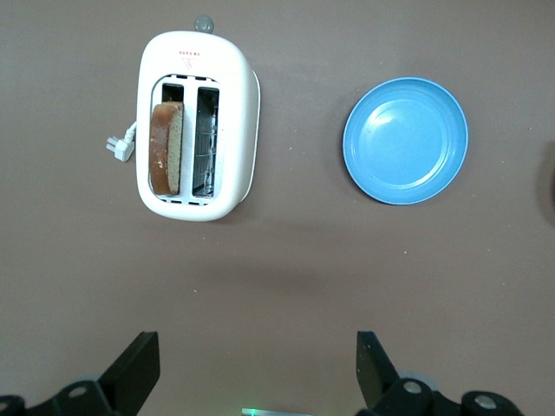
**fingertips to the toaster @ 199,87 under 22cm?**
no

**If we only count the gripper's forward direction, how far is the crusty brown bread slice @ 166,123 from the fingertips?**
around 193mm

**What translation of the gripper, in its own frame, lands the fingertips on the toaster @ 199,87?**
83mm to the left, then 186mm up, then 241mm forward

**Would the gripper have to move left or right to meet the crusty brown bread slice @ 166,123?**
left

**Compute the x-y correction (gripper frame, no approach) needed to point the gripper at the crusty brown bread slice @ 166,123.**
107mm to the left, then 137mm up

